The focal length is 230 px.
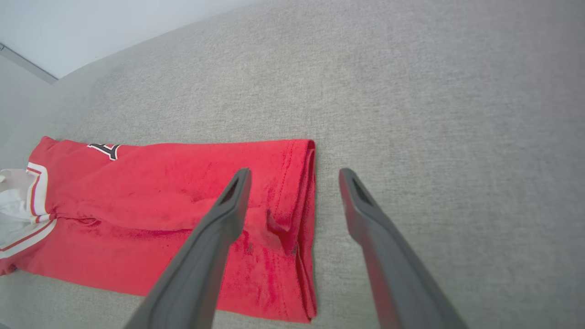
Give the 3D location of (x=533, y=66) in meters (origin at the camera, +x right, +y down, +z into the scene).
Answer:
(0.190, -0.075, 0.163)

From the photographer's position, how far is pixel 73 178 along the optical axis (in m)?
0.256

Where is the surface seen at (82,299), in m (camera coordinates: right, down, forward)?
(-0.209, 0.138, 0.210)

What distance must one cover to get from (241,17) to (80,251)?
1.201ft

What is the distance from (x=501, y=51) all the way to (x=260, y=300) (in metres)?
0.273

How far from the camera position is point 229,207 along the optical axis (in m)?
0.082

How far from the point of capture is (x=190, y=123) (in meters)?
0.246

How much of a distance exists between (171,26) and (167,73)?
39.4 cm

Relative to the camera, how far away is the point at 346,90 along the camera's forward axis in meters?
0.202

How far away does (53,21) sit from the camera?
60.1 centimetres

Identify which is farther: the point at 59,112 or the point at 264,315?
the point at 59,112

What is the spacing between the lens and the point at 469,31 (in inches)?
7.63

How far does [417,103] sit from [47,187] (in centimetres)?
42.4

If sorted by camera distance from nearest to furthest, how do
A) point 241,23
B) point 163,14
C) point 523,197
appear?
point 523,197 → point 241,23 → point 163,14

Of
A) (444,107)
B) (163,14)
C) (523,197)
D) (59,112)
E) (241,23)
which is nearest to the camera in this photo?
(523,197)

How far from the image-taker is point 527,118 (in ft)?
0.490

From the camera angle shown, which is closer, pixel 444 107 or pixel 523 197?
pixel 523 197

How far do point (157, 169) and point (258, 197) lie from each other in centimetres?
11.7

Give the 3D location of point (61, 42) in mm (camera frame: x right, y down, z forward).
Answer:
(-732, -384, 668)

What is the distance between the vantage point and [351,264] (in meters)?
0.149

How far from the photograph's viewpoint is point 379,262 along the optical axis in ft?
0.217

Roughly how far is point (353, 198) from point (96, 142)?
36.0 cm
